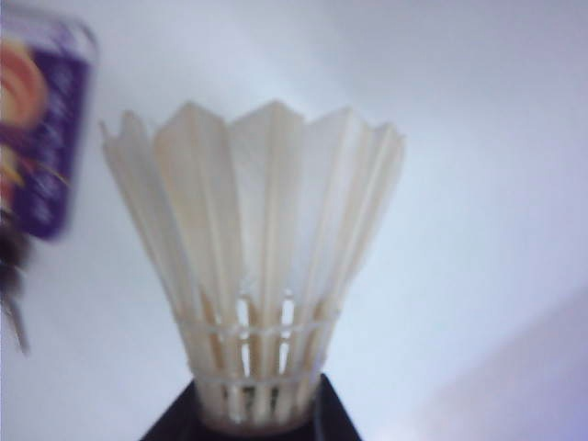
The distance from the camera to pixel (198, 88) comes out to 7.5 inches.
The distance from the camera to pixel (263, 73) comes out to 7.2 inches.
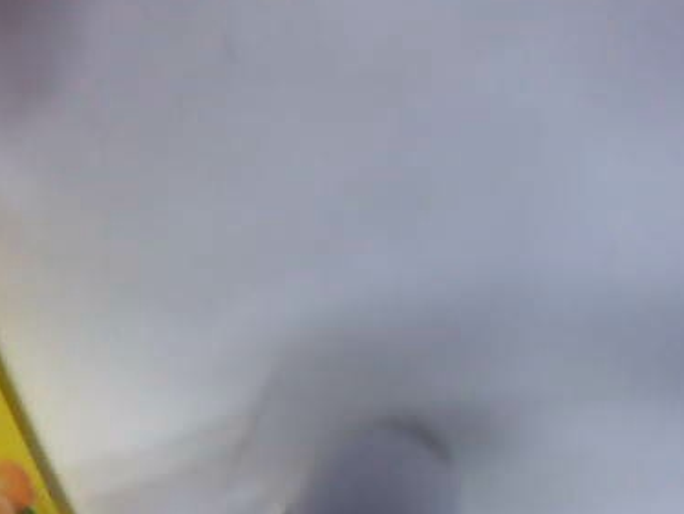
The distance from the camera to pixel (646, 299) comes out to 4.1 inches.
The distance from the camera to pixel (681, 112) comes out to 3.8 inches.
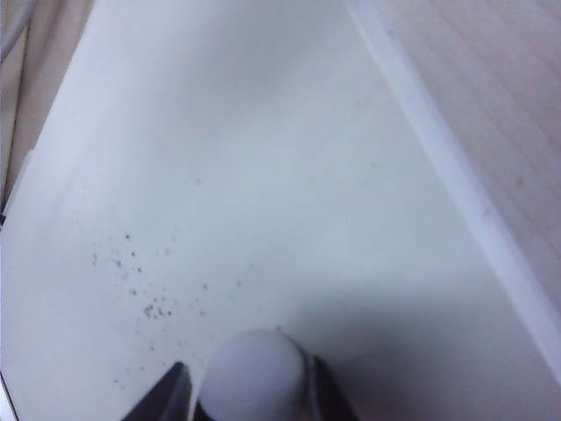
The distance from the camera to pixel (197, 84) comes out to 4.6 inches.
The distance from the camera to pixel (161, 287) comes out to 5.6 inches.
